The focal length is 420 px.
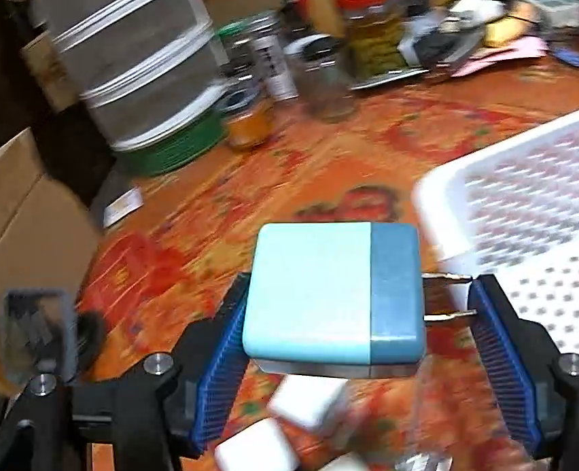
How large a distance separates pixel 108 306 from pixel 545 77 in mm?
653

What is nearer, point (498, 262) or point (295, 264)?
point (295, 264)

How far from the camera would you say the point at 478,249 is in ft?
0.895

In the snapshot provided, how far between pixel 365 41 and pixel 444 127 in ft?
0.643

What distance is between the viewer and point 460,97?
0.501 metres

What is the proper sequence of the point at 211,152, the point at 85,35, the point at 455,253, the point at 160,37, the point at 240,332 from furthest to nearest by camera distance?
the point at 211,152 > the point at 160,37 > the point at 85,35 > the point at 455,253 > the point at 240,332

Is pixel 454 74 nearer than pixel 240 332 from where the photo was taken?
No

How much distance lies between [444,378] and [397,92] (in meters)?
0.429

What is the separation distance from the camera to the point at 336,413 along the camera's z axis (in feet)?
0.922

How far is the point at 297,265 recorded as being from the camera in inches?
4.23

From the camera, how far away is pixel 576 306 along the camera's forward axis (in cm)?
25.0

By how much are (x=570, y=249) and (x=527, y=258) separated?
0.041 meters

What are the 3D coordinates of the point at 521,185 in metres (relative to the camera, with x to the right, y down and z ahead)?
(0.152, -0.030, 0.243)

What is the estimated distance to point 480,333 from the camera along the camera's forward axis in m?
0.099

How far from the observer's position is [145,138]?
2.077ft

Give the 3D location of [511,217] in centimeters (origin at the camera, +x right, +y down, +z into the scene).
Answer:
(15.2, -0.9, 25.8)

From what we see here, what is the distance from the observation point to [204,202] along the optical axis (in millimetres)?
563

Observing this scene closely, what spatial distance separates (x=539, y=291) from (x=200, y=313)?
0.320 metres

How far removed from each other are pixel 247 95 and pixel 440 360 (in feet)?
1.460

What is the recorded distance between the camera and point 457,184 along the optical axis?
233mm

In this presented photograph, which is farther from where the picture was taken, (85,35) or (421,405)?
(85,35)

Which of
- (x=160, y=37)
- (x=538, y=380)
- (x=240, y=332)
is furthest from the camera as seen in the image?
(x=160, y=37)

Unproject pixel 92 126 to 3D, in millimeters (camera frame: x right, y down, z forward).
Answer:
(-612, -303, 1137)
